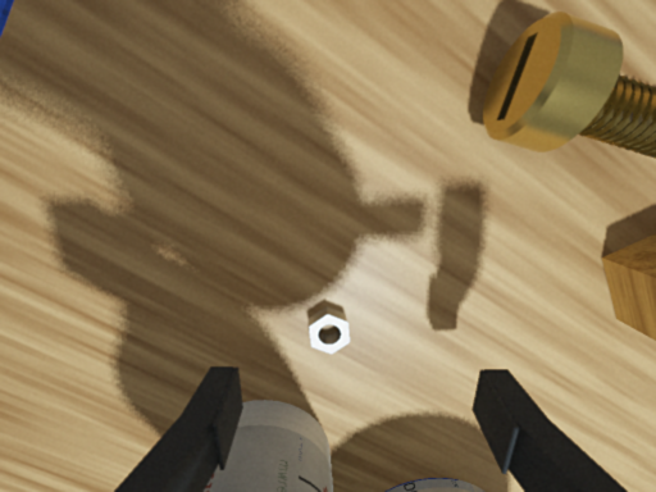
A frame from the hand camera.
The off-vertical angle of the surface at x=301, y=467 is 0°.
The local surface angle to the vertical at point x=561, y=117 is 55°.
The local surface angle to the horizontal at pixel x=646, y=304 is 90°.
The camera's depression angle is 73°.
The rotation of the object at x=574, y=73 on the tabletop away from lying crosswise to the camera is 15°.
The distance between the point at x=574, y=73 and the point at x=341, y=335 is 11.7 cm.
